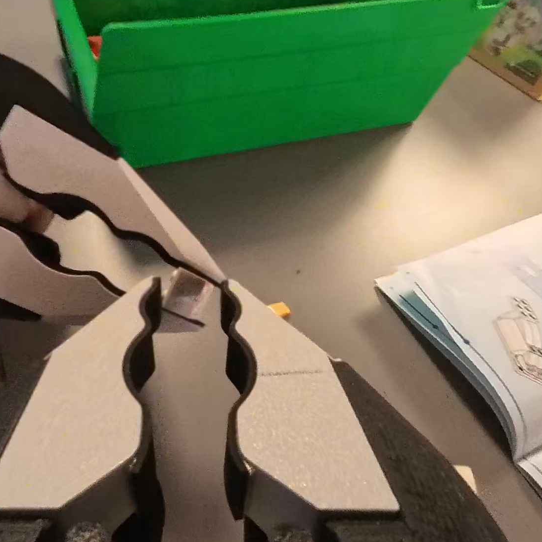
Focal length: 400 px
How far does the surface at (340, 365) lie from the point of view of this shot (mm)?

96

Give me the depth of the surface at (252, 425). Report lengths in mm.

76

Which is nearer to the camera, would you say: the surface at (428, 324) or the surface at (138, 306)?

surface at (138, 306)

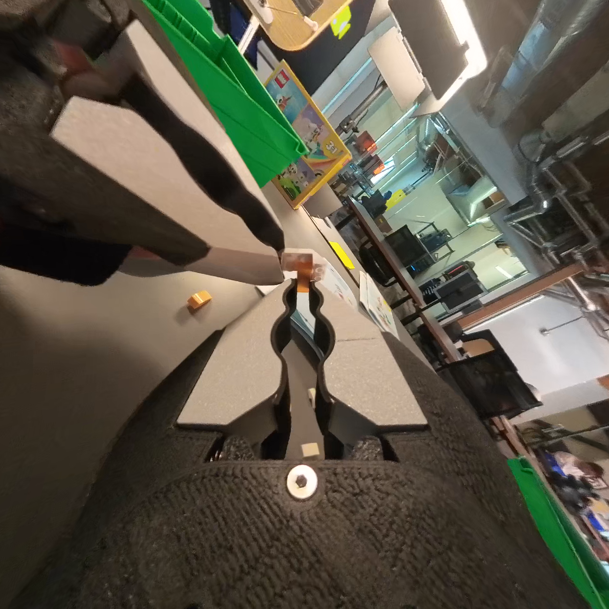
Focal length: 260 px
How far does the surface at (537, 44) lie from the point of view of this shot (mm)?

2402

Give me the depth of the surface at (245, 52). Report lengths in mm.

1405

Which is nearer to the camera, would you say: the surface at (417, 37) or the surface at (560, 280)?

surface at (417, 37)

